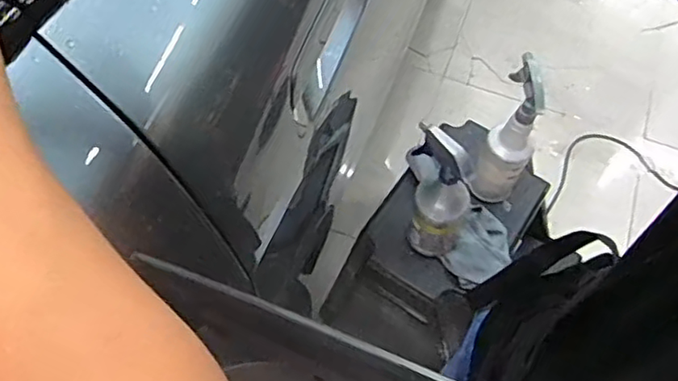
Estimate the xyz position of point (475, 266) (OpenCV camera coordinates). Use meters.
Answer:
(0.244, 0.136, 1.098)

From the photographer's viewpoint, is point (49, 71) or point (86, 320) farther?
point (49, 71)

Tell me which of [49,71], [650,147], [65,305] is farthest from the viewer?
[650,147]

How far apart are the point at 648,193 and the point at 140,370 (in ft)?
5.942

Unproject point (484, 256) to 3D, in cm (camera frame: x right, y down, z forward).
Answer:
(25.9, 11.7, 109.3)

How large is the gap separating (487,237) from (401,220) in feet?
0.529

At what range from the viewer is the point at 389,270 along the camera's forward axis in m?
1.142

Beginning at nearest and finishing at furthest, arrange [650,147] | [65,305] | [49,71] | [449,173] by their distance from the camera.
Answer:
1. [65,305]
2. [49,71]
3. [449,173]
4. [650,147]

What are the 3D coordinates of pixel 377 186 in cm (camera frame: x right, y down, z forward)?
(10.2, -1.2, 163.6)

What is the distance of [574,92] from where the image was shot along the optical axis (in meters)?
1.843

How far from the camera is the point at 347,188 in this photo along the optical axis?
5.320ft

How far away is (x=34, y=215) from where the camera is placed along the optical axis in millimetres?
199

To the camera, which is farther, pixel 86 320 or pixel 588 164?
pixel 588 164

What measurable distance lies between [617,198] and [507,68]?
50.8cm

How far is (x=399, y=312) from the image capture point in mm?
1218

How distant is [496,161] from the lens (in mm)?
1068

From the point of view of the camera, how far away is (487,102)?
1943 millimetres

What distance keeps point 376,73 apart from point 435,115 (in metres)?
0.236

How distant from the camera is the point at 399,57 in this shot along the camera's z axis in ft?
6.339

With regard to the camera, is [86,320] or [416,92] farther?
[416,92]

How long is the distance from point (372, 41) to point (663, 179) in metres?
0.946

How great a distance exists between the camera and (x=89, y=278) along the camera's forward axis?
202 millimetres

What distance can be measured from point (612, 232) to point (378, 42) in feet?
2.970
